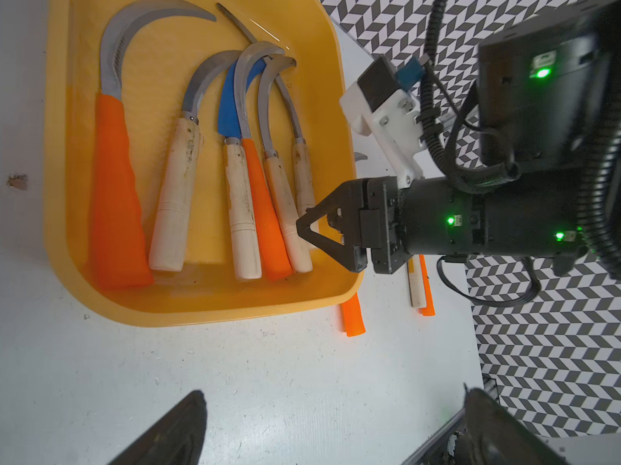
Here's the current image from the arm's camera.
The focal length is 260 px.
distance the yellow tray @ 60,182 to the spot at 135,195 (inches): 3.0
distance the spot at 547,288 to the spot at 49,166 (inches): 33.0
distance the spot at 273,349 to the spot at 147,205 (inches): 7.0
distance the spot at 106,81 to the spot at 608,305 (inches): 34.4
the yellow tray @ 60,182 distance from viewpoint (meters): 0.137
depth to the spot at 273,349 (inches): 10.9
